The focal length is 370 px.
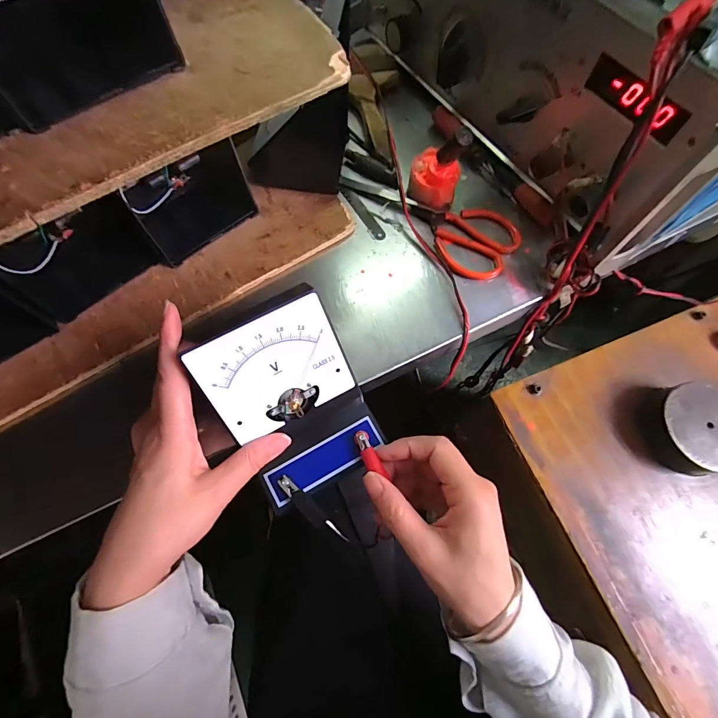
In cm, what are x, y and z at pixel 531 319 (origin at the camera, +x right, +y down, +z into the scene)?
(17.1, -3.9, 37.1)

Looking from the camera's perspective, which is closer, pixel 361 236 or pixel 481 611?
pixel 481 611

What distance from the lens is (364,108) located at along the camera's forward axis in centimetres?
41.9

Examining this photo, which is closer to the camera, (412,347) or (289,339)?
(289,339)

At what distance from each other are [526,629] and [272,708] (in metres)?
0.284

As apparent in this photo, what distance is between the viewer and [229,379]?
242 mm

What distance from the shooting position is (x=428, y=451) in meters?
0.257

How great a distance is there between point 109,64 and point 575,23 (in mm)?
346

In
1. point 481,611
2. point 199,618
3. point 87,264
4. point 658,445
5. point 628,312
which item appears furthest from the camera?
point 628,312

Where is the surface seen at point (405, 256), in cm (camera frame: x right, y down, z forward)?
(4.5, -9.9, 36.2)

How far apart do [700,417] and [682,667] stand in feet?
0.766

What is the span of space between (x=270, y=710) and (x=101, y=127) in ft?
1.640

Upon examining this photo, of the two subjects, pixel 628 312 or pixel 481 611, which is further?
pixel 628 312

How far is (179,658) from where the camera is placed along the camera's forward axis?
0.749 ft

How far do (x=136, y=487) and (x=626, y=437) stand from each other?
477 millimetres

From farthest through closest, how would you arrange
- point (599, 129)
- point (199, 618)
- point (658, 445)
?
1. point (658, 445)
2. point (599, 129)
3. point (199, 618)

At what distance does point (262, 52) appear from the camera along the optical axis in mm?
243

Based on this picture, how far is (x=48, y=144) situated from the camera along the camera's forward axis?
0.694 ft

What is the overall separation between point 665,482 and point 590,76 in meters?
0.400

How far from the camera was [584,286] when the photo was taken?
325 mm

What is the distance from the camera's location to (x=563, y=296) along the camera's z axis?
1.157ft

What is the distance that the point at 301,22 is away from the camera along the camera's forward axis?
25.4 centimetres

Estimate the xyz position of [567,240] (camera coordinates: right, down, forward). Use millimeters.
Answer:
(184, -104, 329)
